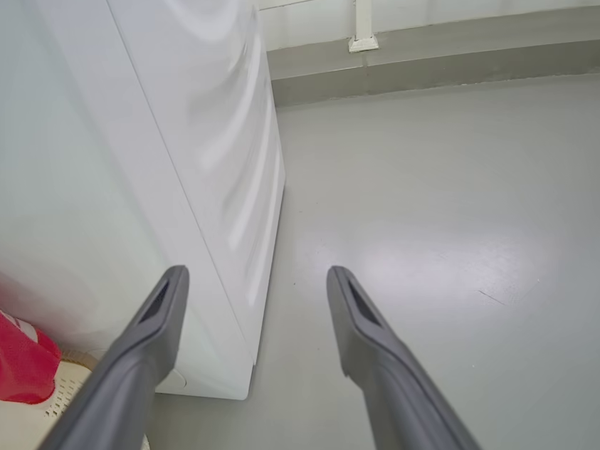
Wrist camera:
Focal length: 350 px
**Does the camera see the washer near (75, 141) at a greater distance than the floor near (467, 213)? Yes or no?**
No

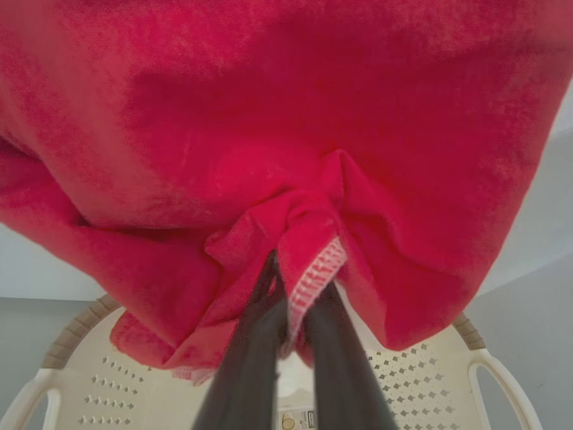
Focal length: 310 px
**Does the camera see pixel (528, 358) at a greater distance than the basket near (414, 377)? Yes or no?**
Yes

